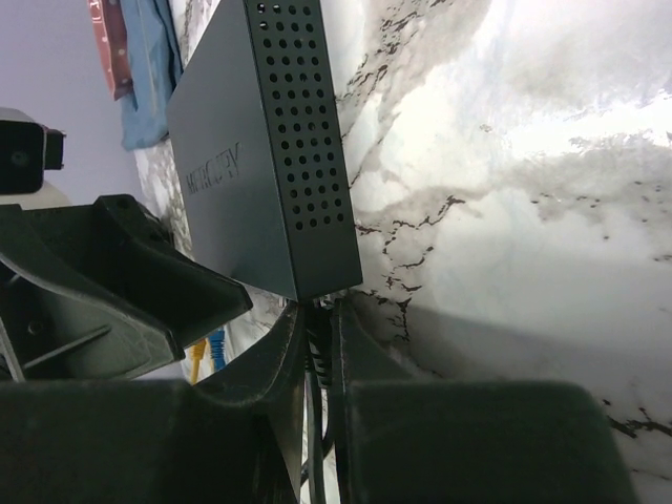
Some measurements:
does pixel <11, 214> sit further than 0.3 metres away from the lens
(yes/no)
No.

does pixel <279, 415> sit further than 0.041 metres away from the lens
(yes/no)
Yes.

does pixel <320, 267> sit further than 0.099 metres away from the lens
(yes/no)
Yes.

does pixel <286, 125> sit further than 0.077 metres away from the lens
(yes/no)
Yes.

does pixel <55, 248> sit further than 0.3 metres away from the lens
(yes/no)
No.

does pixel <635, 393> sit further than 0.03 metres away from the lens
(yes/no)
Yes.

